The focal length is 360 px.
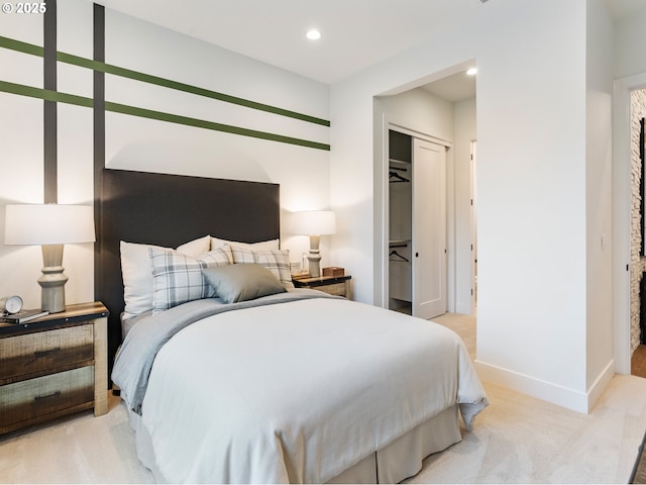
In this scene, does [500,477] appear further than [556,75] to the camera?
No

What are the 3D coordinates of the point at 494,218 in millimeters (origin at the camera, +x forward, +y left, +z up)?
(2814, -1349, 187)

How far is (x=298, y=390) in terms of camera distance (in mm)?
1339

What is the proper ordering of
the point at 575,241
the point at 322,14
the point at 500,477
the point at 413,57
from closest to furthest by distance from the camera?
the point at 500,477
the point at 575,241
the point at 322,14
the point at 413,57

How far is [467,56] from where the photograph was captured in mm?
2957

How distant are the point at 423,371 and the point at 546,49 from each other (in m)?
2.40

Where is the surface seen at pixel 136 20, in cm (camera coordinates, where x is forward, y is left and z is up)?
(288, 150, 179)

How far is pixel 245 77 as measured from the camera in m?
3.52

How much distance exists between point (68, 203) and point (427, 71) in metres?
3.15

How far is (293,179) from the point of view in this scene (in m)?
3.90

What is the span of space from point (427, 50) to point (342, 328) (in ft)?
8.92

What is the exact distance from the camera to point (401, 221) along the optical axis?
5.05 metres

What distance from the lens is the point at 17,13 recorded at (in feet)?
7.93

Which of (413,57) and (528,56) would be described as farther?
(413,57)

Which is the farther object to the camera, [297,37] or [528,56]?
[297,37]

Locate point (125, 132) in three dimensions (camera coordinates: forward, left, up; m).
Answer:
(2.85, 1.58, 0.87)

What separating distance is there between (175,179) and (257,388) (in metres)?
2.22

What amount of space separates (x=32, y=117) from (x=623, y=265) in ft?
15.1

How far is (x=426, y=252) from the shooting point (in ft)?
15.3

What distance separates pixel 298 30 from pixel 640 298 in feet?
13.7

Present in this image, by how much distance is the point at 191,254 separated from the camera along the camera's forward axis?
287cm

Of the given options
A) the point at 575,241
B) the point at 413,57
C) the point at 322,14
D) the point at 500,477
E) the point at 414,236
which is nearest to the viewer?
the point at 500,477

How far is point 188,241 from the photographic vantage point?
3020 mm
